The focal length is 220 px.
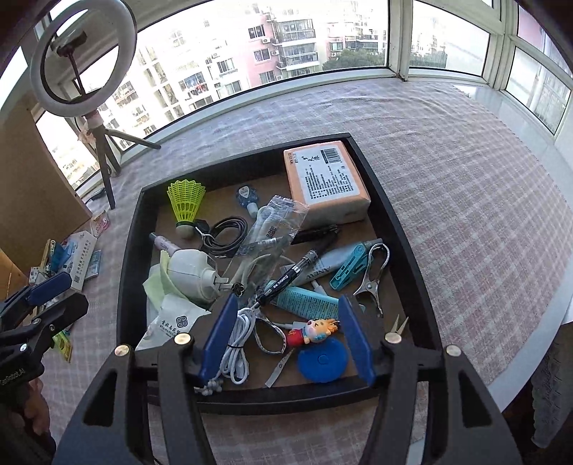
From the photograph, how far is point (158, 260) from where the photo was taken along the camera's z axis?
0.288 meters

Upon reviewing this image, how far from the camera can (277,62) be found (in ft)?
1.397

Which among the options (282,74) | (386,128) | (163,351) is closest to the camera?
(163,351)

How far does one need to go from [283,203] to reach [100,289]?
1.187 ft

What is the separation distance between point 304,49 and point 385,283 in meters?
0.571

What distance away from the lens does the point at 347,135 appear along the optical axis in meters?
0.288

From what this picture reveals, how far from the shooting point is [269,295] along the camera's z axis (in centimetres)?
20.2

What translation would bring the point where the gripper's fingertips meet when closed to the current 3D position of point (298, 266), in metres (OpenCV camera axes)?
(0.010, -0.008, 0.095)

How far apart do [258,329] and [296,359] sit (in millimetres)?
53

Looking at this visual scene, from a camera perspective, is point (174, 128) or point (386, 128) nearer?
point (386, 128)

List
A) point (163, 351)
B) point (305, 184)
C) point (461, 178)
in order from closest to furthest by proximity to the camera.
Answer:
point (163, 351) < point (305, 184) < point (461, 178)

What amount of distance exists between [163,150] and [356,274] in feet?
1.642

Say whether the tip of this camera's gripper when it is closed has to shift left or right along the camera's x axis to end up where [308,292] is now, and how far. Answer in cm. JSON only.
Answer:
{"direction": "right", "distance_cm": 2.1}

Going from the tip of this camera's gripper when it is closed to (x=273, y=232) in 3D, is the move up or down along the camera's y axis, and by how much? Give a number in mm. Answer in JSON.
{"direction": "up", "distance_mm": 43}

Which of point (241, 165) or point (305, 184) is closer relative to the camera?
point (305, 184)

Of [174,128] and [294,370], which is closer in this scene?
[294,370]

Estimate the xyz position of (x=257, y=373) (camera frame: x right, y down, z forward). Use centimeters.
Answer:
(-3.1, 14.3, 20.1)

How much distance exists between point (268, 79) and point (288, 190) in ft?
1.240

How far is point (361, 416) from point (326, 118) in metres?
0.485

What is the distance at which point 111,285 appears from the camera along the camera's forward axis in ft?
0.934

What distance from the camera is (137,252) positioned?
26.9 cm

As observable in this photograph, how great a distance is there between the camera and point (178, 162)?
40.2 centimetres

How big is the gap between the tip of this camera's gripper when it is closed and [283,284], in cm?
8.3

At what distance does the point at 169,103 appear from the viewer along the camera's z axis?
1.371 ft

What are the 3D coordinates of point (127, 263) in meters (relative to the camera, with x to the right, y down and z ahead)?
(-0.219, 0.035, 0.243)

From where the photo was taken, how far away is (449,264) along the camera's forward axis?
22.4cm

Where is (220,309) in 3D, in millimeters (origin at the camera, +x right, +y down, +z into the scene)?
(-31, 33, 96)
